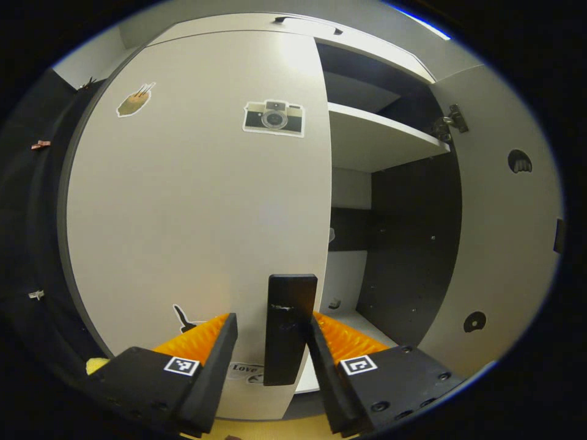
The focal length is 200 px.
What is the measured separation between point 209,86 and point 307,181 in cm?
13.7

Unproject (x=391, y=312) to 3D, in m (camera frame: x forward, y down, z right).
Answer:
(0.367, 0.237, 0.234)

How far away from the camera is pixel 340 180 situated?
478mm

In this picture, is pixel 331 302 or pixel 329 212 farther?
pixel 331 302

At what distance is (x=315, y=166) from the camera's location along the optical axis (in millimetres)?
150

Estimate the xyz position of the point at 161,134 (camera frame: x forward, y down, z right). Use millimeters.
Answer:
(120, -83, -106)

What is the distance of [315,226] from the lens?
0.151m

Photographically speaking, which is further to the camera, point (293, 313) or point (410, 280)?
point (410, 280)

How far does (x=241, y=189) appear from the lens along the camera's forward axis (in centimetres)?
13.8

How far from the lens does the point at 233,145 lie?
135mm

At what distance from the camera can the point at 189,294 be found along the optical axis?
13.1 centimetres

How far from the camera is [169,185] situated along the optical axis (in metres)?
0.124

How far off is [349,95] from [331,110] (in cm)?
24.8

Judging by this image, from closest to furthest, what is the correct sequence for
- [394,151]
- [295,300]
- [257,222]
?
[295,300], [257,222], [394,151]

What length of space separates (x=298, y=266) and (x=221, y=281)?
2.40 inches

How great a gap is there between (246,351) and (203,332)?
0.252ft

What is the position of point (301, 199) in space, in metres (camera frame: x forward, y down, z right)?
(0.148, -0.018, 0.006)

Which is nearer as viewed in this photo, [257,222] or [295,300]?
[295,300]

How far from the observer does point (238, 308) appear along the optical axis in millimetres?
140

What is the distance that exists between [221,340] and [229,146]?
0.154 meters

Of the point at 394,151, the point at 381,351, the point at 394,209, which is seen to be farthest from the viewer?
the point at 394,209

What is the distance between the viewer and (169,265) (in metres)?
0.126
